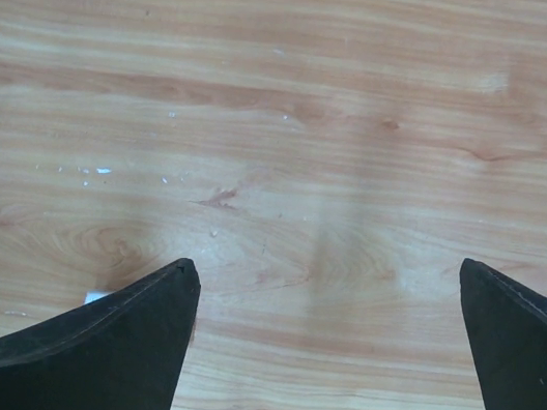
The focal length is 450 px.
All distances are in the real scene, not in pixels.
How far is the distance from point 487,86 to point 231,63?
156mm

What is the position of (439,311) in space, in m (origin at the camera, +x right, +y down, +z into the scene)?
(0.099, 0.063, 0.253)

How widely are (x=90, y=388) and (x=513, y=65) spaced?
0.892 feet

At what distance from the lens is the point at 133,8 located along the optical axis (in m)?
0.288

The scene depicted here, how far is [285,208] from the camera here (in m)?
0.269

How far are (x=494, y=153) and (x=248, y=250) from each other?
0.159 metres

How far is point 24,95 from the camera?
295 millimetres

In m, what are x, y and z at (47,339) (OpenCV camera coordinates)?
(-0.043, 0.026, 0.089)

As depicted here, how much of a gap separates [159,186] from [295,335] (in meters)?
0.122

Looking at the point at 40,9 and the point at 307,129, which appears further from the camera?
the point at 40,9

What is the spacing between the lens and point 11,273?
0.954 ft

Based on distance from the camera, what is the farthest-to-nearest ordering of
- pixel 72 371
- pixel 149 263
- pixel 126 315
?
pixel 149 263 > pixel 126 315 > pixel 72 371

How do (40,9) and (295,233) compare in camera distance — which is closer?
(295,233)

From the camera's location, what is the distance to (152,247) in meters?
0.279

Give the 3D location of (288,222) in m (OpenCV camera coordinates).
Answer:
(0.010, 0.010, 0.268)

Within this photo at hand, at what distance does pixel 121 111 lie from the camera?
11.27 inches

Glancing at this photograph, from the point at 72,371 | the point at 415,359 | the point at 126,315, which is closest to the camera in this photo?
the point at 72,371

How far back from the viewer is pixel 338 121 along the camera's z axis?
26.7 centimetres

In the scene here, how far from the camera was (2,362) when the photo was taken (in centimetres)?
7.3

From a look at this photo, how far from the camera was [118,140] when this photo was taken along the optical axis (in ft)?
0.937

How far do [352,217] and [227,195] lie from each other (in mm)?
77

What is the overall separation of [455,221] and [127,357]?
208 mm

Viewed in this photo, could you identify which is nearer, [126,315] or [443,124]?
[126,315]
